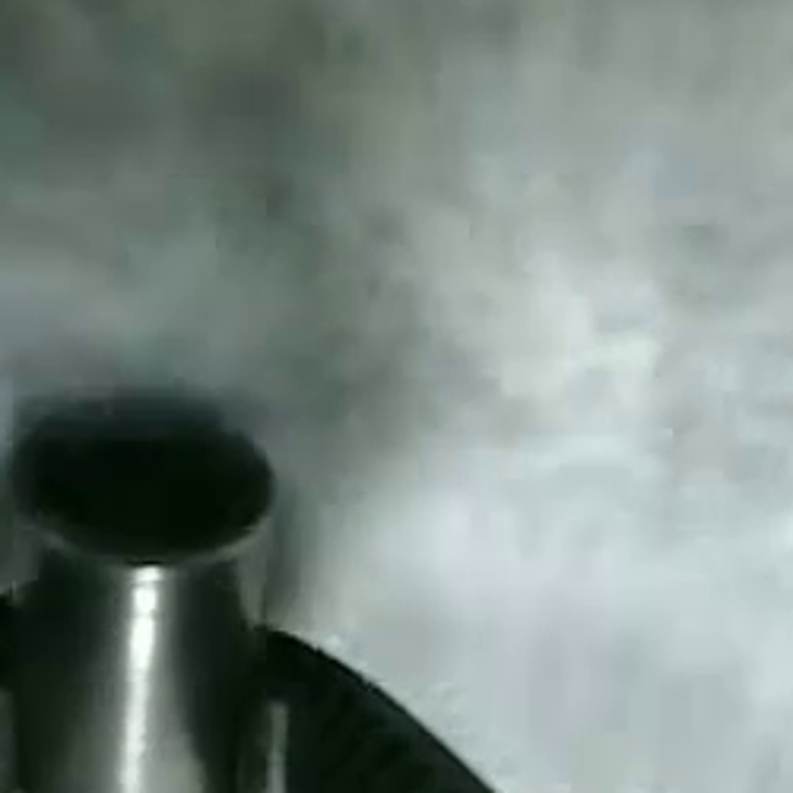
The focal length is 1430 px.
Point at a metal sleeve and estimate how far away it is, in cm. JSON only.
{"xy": [137, 604], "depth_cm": 10.7}
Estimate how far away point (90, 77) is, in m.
0.114
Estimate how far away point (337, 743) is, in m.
0.109
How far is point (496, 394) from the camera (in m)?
0.125
